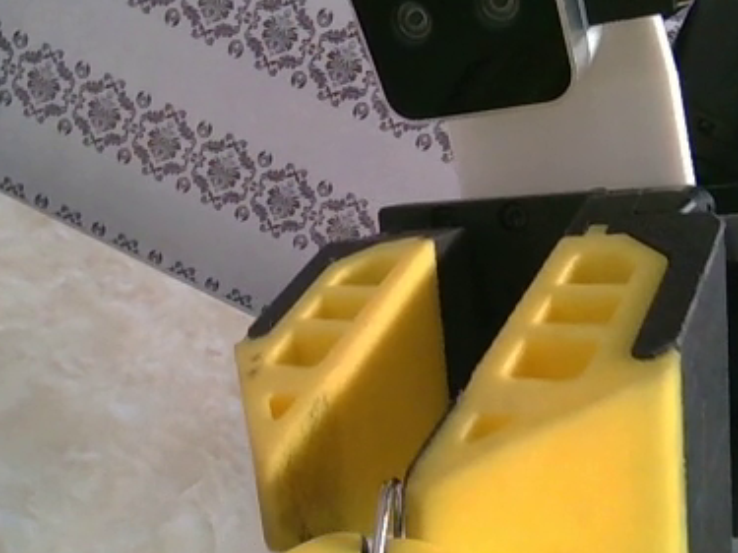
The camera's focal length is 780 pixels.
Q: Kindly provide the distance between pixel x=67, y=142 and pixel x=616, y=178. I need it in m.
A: about 0.645 m
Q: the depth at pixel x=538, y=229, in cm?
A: about 15.8 cm
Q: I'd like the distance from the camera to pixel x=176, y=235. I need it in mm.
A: about 728 mm
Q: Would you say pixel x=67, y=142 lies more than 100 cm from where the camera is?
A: no
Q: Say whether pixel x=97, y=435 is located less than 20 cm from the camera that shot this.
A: no
